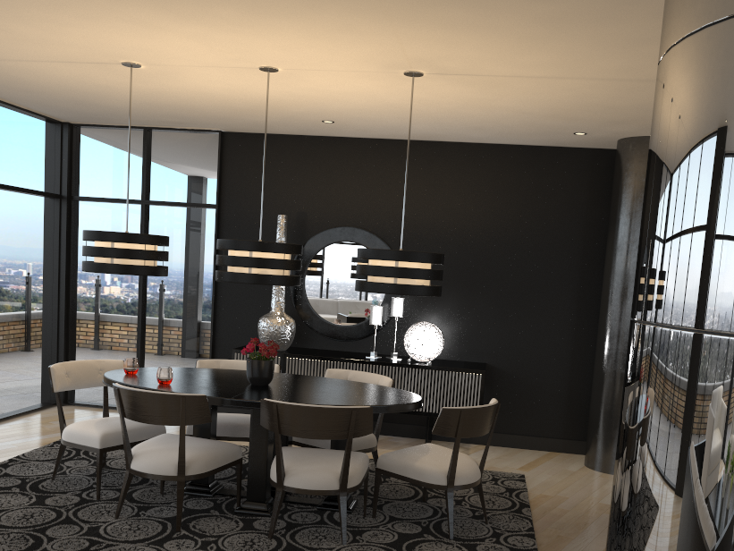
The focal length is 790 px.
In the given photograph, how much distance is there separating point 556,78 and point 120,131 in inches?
180

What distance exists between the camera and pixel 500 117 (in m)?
6.05

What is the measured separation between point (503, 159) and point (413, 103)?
66.9 inches

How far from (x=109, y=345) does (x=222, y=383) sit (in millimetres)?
3219

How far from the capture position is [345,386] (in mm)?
5192

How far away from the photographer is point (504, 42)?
4.14 metres

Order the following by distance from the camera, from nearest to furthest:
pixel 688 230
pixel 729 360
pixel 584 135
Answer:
pixel 729 360 → pixel 688 230 → pixel 584 135

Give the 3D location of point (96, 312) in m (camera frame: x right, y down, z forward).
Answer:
(-2.67, 0.37, 7.80)

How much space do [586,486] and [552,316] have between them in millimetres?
1713

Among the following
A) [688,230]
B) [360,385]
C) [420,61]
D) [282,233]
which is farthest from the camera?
[282,233]

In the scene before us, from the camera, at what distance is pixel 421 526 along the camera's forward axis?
15.4 ft

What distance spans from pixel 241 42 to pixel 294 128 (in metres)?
2.67

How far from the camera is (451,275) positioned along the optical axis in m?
7.27

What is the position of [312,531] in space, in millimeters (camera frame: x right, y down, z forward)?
(-318, 1485, 4459)

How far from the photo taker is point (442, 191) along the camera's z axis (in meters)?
7.28

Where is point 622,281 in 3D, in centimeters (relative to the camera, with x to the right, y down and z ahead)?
(207, 5, 641)

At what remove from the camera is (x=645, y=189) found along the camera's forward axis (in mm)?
1873

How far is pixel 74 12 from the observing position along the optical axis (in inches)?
164

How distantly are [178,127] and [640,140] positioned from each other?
13.5 ft

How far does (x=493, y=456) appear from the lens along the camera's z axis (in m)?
6.76

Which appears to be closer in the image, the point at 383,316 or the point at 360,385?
the point at 360,385

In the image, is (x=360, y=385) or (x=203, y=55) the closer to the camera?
(x=203, y=55)
